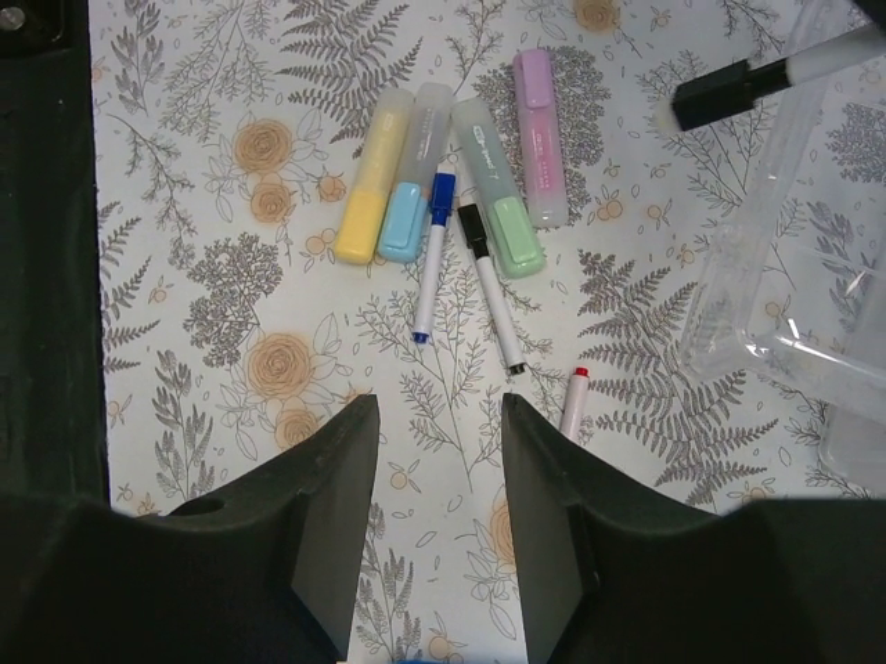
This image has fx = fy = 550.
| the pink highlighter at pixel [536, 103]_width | 22 mm |
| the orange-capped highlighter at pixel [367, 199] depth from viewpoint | 323 mm |
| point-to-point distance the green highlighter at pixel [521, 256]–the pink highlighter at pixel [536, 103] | 100 mm |
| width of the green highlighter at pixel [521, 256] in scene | 23 mm |
